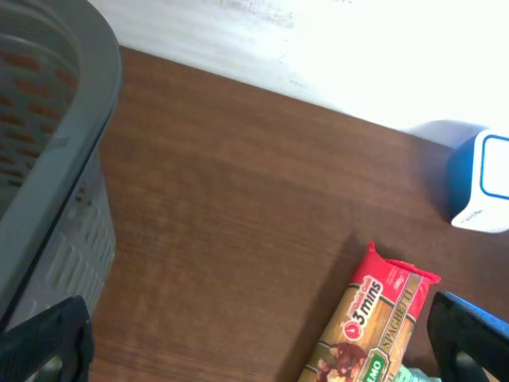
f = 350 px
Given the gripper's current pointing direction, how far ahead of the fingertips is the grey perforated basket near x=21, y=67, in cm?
Around 16.9 cm to go.
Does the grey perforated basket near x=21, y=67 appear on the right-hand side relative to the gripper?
no
